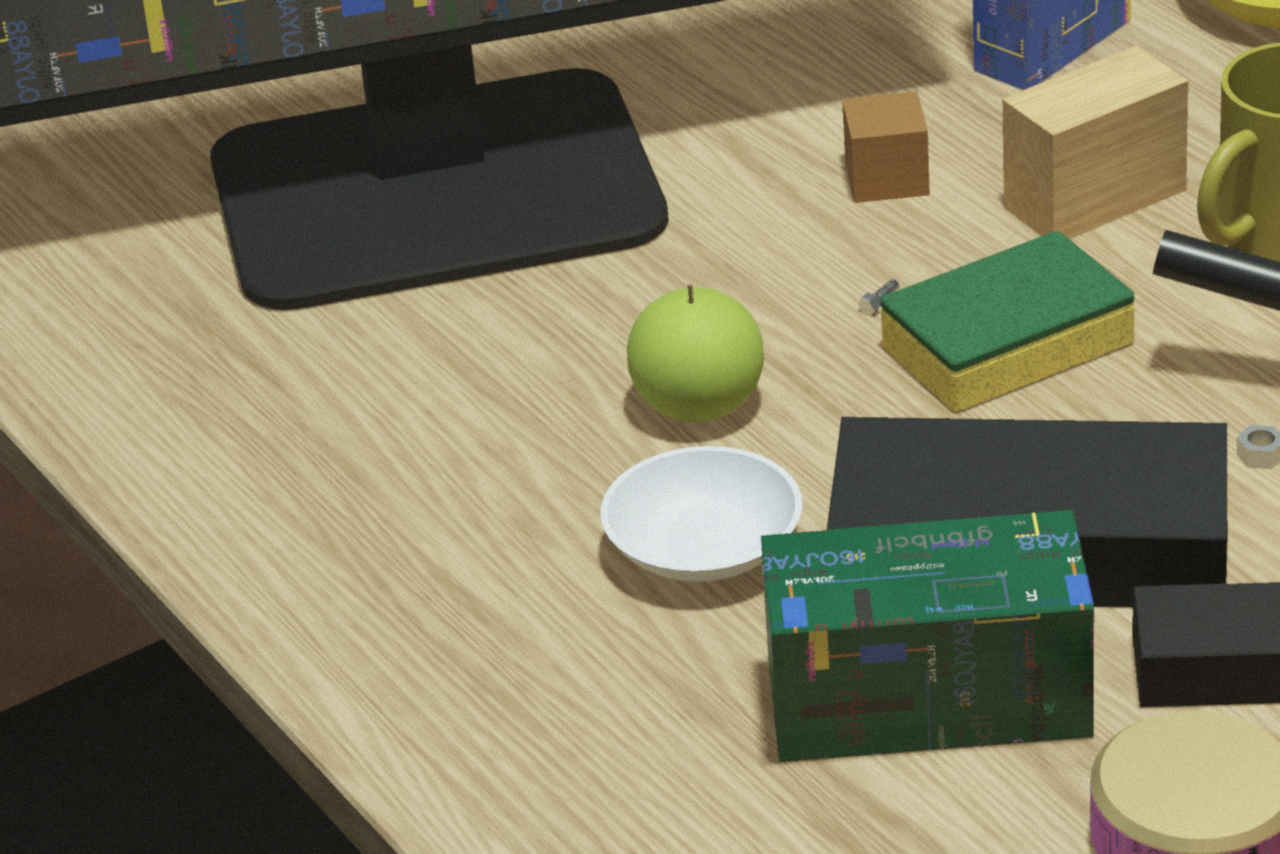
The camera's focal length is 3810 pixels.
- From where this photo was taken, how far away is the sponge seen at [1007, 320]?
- Approx. 1.80 m.
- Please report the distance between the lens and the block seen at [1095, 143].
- Approx. 1.88 m.
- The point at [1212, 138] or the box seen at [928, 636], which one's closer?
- The box seen at [928, 636].
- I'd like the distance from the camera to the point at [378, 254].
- Approx. 1.92 m.
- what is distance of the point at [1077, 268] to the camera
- Approx. 1.83 m.
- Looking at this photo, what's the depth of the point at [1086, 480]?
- Approx. 1.68 m.
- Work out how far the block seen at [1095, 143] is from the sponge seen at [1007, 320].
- Approx. 0.13 m.
